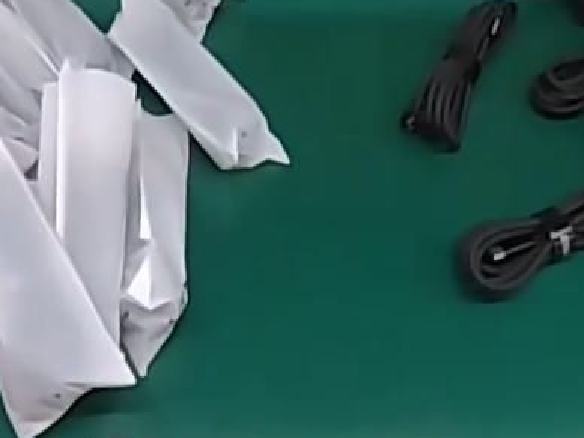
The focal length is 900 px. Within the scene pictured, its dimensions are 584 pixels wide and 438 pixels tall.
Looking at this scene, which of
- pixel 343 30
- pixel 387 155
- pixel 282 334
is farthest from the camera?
pixel 343 30

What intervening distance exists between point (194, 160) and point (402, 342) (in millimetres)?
155

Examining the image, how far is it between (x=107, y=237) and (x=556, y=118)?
28.0 cm

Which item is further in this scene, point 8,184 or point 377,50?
point 377,50

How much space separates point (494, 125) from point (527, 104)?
0.03 m

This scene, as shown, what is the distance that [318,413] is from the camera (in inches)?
17.27

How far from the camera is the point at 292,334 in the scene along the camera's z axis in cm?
44.7

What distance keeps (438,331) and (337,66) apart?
192 mm

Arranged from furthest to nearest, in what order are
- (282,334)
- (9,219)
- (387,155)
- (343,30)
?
(343,30), (387,155), (282,334), (9,219)

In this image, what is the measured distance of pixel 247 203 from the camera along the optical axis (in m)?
0.48

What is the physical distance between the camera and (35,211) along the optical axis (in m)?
0.41

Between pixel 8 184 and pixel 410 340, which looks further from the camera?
pixel 410 340

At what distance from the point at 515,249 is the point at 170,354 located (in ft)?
0.60

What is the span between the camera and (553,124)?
0.54 m

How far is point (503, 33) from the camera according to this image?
552 mm

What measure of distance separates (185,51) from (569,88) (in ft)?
0.73

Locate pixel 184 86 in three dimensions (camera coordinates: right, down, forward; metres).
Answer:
(-0.061, -0.075, 0.509)

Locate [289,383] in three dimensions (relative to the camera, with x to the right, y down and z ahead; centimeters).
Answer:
(-0.1, 8.0, 44.1)

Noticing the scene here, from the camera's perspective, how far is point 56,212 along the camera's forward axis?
429 mm

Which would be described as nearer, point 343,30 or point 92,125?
point 92,125

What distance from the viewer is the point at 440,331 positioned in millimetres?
451

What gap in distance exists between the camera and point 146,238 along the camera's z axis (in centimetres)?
44.4

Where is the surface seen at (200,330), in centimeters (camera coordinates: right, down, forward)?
(-4.5, 5.5, 44.4)
